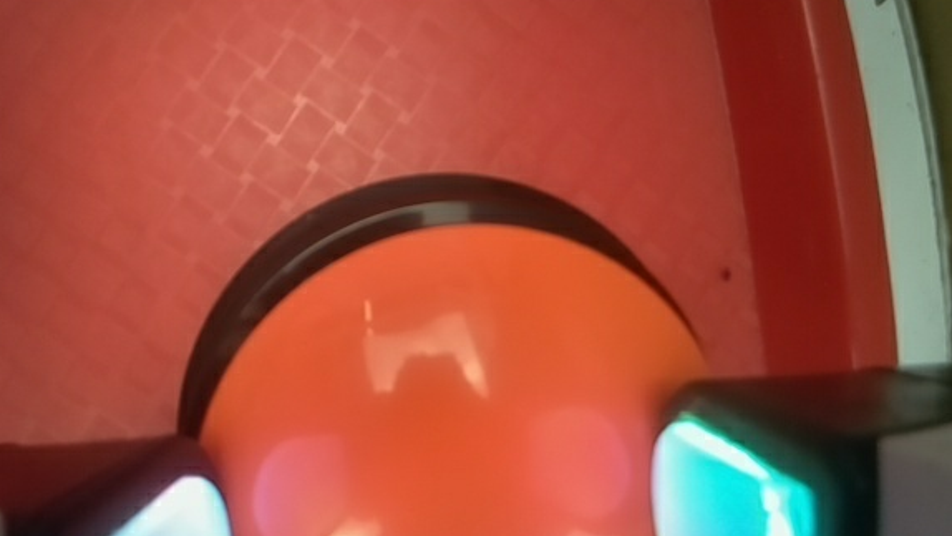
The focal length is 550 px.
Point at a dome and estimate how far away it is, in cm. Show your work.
Position in the image: (433, 385)
Edges: (203, 444), (649, 444)
Apparent size = 649 - 203 = 446 px
Real size ≈ 5.5 cm
Depth = focal length · real size / apparent size = 550 · 5.5 / 446 = 6.8 cm
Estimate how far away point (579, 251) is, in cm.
6.7
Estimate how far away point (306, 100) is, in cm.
9.1
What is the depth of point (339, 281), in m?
0.063
